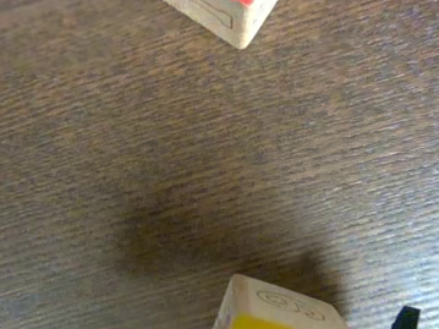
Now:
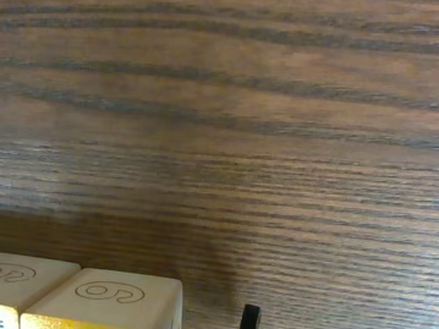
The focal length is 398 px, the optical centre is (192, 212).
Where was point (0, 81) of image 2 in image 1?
out of view
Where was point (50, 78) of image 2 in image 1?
out of view
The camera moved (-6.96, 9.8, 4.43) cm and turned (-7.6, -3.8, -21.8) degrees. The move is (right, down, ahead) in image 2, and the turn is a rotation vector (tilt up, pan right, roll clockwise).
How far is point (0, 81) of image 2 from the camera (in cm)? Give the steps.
Match in image 1: out of view, so can't triangulate
Estimated depth ≈ 11.2 cm
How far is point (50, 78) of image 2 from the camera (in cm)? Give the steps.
Match in image 1: out of view, so can't triangulate
Estimated depth ≈ 10.9 cm
